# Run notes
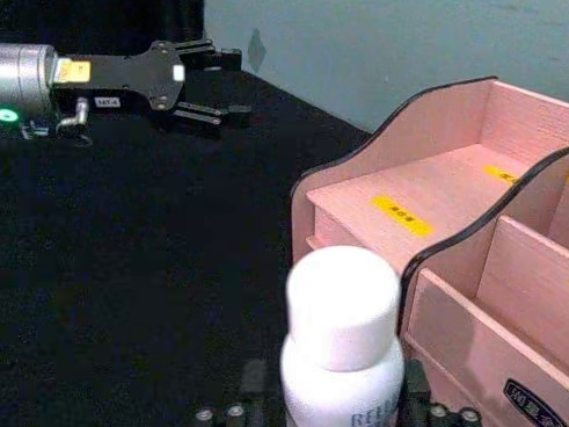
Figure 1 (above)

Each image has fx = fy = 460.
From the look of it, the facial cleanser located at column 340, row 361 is 133mm from the camera.
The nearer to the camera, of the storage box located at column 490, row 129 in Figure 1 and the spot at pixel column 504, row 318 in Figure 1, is the spot at pixel column 504, row 318 in Figure 1.
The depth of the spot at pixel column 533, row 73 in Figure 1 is 404mm.
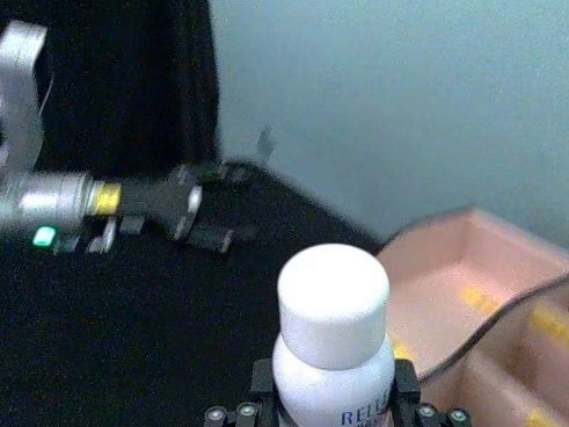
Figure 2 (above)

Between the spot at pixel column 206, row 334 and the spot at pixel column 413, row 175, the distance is 311mm.
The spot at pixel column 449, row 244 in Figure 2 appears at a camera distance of 404mm.
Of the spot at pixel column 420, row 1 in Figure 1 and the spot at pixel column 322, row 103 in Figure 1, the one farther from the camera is the spot at pixel column 322, row 103 in Figure 1.
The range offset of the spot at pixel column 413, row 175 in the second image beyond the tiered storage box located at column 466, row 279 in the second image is 164mm.
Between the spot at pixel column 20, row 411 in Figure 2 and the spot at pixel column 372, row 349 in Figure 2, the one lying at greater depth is the spot at pixel column 20, row 411 in Figure 2.
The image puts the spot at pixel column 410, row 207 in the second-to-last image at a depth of 296mm.
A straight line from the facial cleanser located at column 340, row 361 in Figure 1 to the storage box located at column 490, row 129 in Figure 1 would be 302mm long.
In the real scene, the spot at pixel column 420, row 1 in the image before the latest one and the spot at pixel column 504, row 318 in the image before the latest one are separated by 371mm, point to point.
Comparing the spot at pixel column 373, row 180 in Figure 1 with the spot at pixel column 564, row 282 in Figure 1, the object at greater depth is the spot at pixel column 373, row 180 in Figure 1.
